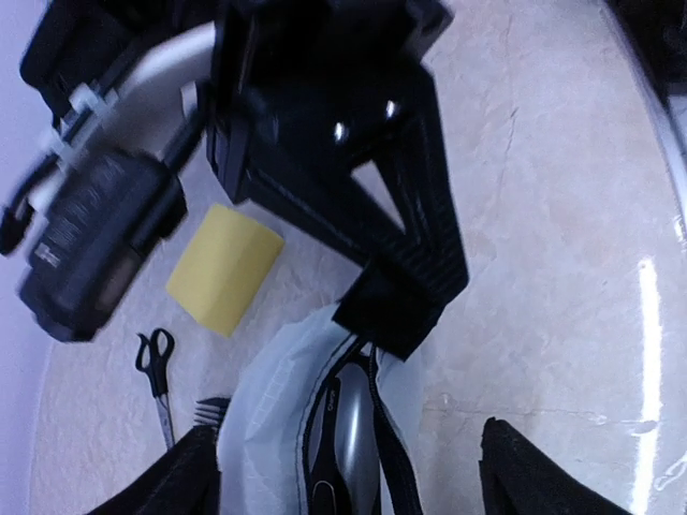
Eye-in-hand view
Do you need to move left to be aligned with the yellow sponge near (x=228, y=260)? Yep
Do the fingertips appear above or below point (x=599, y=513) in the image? The fingertips appear above point (x=599, y=513) in the image.
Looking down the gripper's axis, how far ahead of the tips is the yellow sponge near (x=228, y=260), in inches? The fingertips would draw level with the yellow sponge near (x=228, y=260) after a forward move of 7 in.
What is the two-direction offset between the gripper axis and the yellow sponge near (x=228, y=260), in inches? The in-plane displacement from the gripper axis to the yellow sponge near (x=228, y=260) amounts to 3 in to the left and 1 in down.
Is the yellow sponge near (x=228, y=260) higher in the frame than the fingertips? Yep.
